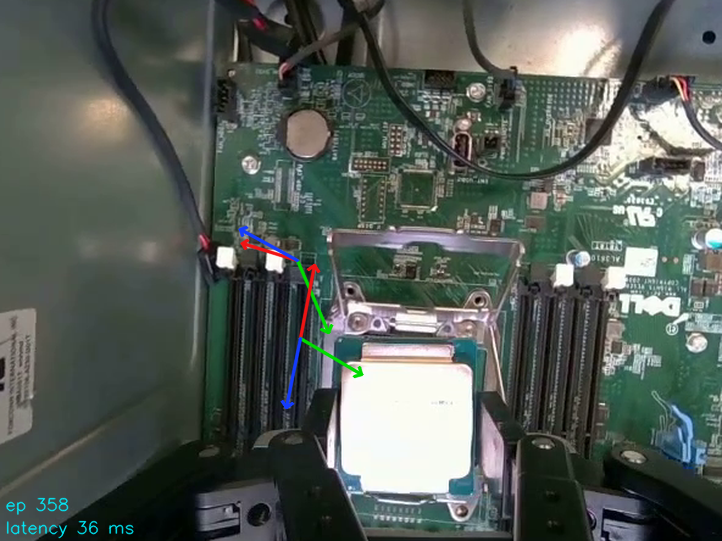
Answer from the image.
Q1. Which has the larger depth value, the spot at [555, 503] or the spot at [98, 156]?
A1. the spot at [98, 156]

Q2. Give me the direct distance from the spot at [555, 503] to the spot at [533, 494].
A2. 0.4cm

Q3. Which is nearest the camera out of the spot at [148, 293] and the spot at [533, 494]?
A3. the spot at [533, 494]

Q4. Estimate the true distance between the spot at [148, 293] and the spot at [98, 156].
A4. 5.3cm

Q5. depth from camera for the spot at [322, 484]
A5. 8.8cm

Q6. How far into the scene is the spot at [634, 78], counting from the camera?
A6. 18.0cm

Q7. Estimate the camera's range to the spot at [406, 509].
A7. 21.4cm

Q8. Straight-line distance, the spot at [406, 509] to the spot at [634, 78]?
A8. 20.3cm

